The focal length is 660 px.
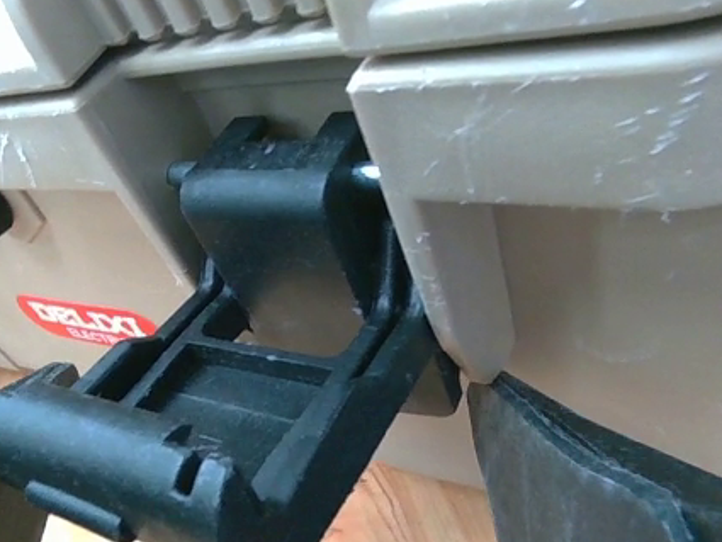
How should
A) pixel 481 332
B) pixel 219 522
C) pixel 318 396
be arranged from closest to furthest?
1. pixel 219 522
2. pixel 318 396
3. pixel 481 332

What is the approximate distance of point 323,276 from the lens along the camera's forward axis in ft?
0.369

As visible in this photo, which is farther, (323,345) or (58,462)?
(323,345)

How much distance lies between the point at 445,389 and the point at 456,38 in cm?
7.1

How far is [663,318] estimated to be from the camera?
122 mm

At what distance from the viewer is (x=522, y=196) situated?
0.082 m

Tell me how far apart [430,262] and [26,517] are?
8.9 centimetres

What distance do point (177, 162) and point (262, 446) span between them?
0.056 metres

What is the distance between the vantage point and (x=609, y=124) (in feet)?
0.233

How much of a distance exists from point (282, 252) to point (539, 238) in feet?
0.147

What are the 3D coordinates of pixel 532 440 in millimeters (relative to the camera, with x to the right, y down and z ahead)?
(29, 29, 113)

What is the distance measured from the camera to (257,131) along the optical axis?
119 millimetres

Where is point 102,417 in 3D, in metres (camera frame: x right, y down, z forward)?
(-0.034, 0.019, 0.083)

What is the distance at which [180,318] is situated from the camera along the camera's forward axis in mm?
124

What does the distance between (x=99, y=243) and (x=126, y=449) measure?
115mm

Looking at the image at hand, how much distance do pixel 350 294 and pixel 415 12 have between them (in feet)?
0.173

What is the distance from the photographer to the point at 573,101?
71mm

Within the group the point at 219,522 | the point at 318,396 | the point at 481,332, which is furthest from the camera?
the point at 481,332

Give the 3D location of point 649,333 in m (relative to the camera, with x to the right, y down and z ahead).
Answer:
(0.053, 0.012, 0.126)

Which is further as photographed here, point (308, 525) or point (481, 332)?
point (481, 332)

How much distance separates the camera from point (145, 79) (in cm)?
11.4

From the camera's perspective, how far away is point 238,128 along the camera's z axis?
12.0cm

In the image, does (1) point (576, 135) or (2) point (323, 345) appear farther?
(2) point (323, 345)
